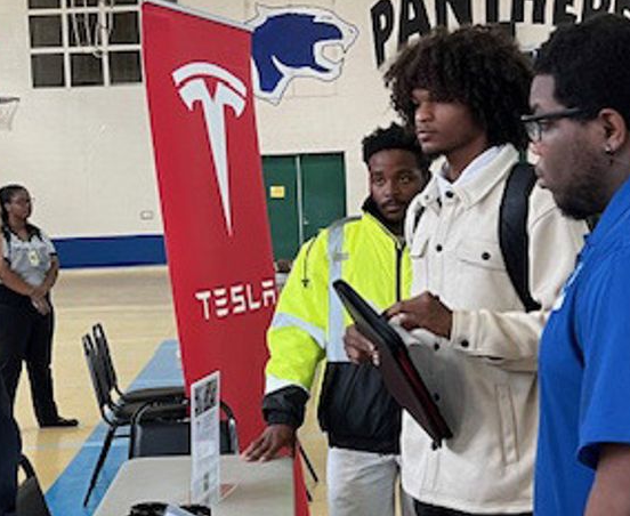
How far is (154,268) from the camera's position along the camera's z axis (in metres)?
19.8

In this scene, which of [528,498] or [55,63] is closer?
[528,498]

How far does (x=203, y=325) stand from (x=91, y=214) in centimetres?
1613

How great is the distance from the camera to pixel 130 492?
2499 millimetres

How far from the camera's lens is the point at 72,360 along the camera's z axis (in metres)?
9.84

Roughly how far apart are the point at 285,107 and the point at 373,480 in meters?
16.1

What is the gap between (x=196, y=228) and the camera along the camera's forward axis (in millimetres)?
3336

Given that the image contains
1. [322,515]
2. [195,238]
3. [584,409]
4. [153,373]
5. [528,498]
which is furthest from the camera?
[153,373]

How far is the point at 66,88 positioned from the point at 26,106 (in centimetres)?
74

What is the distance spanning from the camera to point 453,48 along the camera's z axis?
2.29 meters

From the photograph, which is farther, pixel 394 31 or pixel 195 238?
pixel 394 31

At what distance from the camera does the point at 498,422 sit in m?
2.17

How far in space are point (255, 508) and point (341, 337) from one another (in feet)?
2.12

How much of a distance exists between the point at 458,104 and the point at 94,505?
11.6 ft

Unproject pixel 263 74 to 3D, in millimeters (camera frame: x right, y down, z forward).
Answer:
(-862, -3022, 18683)

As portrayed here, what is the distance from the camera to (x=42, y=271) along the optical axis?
264 inches

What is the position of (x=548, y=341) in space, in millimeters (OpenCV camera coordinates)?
(267, 96, 1313)

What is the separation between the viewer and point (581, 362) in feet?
4.13

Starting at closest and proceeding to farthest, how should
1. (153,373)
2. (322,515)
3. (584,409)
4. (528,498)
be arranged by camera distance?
(584,409) → (528,498) → (322,515) → (153,373)

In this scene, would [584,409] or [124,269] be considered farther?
[124,269]

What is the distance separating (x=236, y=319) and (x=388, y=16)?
1563cm

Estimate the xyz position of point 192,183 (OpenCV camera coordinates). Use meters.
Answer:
(-0.36, -0.22, 3.33)

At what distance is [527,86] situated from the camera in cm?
236
